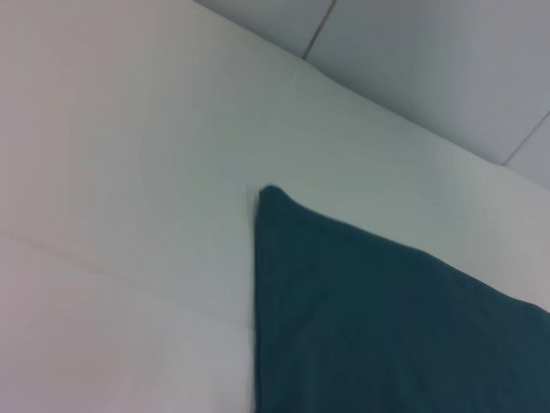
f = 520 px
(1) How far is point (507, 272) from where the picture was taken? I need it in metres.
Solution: Around 0.580 metres
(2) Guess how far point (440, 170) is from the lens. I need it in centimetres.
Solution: Around 72.3 centimetres
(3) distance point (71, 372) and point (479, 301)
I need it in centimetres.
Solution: Around 38.0 centimetres
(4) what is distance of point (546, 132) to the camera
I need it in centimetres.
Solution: Around 85.3 centimetres
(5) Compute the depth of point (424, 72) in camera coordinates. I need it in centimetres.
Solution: Around 79.8 centimetres
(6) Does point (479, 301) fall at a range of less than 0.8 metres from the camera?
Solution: Yep
